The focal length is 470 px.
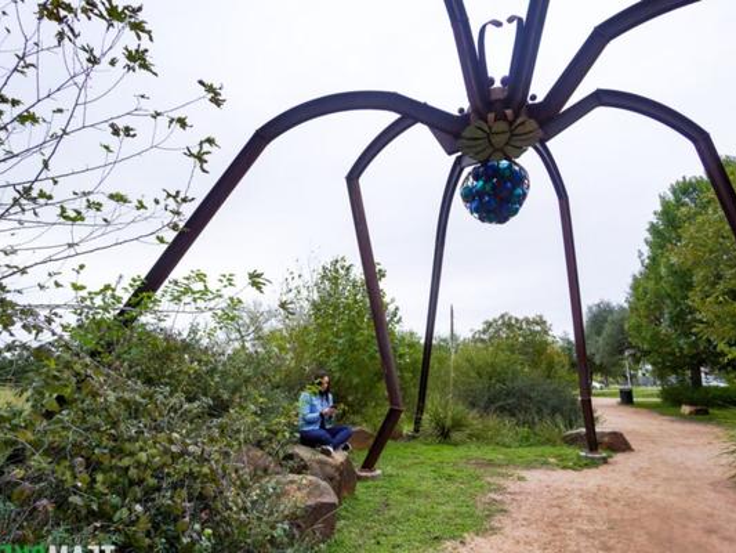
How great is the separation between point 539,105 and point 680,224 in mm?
15669

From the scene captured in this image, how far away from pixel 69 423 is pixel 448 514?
3064 millimetres

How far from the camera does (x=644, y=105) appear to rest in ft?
14.4

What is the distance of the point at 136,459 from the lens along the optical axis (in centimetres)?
197

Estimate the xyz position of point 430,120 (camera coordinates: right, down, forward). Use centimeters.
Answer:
(54, -136, 415)

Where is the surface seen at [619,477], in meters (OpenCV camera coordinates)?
(2.79, 2.23, 5.28)

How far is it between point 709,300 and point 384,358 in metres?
7.06

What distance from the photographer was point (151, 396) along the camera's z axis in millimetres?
2056

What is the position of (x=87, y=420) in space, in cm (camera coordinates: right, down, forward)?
(-129, 66, 214)

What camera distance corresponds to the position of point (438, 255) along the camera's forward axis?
278 inches

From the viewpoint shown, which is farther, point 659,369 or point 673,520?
point 659,369

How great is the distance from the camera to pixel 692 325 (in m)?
13.8

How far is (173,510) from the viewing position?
6.66 ft

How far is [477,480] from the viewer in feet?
16.9

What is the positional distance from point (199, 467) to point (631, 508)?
3832 mm

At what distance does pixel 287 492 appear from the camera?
9.96ft

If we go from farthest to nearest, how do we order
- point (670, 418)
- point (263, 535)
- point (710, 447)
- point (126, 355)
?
point (670, 418)
point (710, 447)
point (126, 355)
point (263, 535)

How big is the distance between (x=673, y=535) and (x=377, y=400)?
5683 millimetres

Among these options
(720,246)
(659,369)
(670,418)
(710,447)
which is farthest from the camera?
(659,369)

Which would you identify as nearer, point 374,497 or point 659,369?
point 374,497

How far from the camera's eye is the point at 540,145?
20.0 feet

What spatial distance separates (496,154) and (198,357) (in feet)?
10.5

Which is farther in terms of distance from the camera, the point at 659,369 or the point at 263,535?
the point at 659,369
